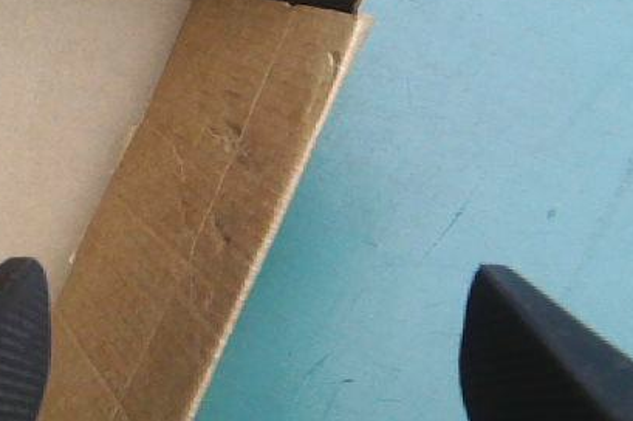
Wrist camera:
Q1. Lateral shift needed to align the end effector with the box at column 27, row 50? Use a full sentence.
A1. The TCP must translate sideways to align with the box at column 27, row 50, by 9.1 cm to the left.

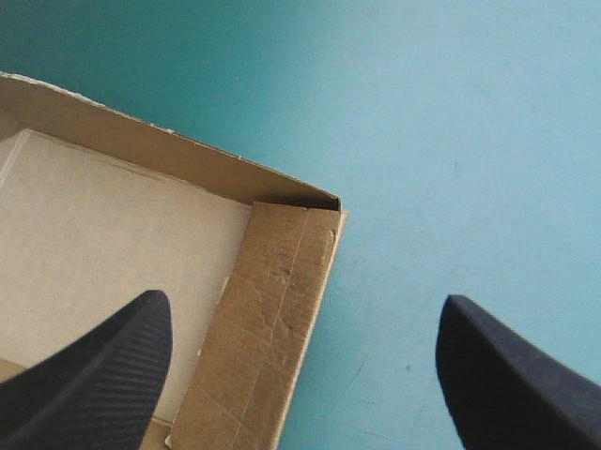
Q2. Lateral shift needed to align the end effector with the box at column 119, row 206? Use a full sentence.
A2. The TCP must translate sideways to align with the box at column 119, row 206, by 13.9 cm to the left.

